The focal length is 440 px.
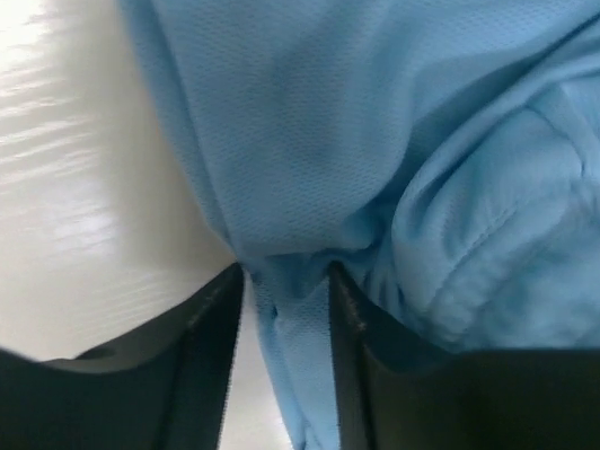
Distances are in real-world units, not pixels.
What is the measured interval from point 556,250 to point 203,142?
0.368ft

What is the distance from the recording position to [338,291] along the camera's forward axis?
117 mm

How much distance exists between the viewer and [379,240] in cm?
14.5

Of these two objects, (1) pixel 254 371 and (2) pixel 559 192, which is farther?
(1) pixel 254 371

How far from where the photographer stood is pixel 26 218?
0.391ft

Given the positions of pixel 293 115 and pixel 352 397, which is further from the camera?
pixel 293 115

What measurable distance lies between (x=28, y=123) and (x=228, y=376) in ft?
0.274

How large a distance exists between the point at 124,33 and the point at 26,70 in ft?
0.078

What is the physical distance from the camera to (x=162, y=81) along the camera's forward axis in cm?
10.6

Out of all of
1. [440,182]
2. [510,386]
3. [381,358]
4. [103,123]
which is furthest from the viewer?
[440,182]

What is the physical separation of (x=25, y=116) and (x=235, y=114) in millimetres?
50

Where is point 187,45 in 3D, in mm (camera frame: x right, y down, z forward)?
(-26, -41, 101)

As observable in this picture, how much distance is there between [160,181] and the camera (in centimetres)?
12.4

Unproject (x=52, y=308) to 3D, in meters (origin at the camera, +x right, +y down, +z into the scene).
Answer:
(-0.077, 0.026, 0.138)

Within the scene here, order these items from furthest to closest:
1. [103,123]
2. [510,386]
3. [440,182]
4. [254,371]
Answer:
[254,371] > [440,182] > [103,123] > [510,386]

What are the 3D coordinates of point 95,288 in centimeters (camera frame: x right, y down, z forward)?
(-6.4, 2.0, 13.8)

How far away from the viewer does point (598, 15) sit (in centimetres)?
12.2

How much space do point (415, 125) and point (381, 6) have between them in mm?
34

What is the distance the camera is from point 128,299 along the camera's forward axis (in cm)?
14.4

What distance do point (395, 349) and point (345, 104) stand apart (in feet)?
0.215

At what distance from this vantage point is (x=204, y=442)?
0.098m

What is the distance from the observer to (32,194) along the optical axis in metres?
0.116

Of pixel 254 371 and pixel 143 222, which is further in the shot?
pixel 254 371
